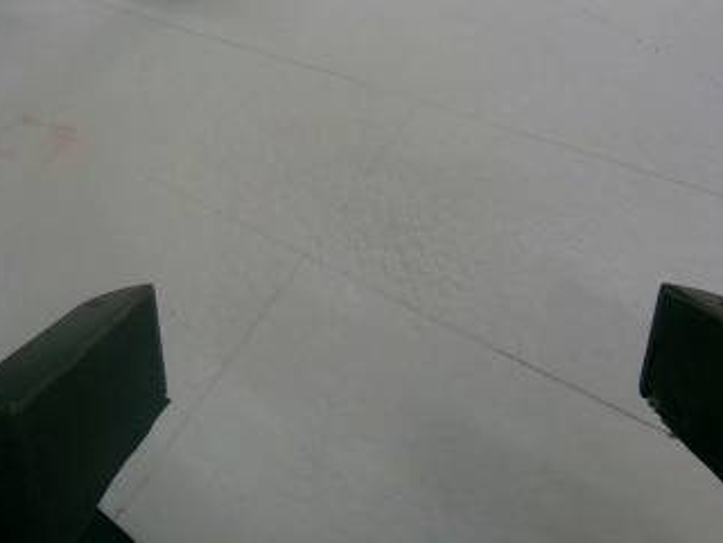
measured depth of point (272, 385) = 17 centimetres
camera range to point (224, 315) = 19 centimetres
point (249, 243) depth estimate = 20 centimetres
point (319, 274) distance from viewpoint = 19 centimetres
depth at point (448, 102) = 22 centimetres
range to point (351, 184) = 21 centimetres
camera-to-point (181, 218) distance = 21 centimetres
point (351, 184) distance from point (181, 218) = 7 centimetres
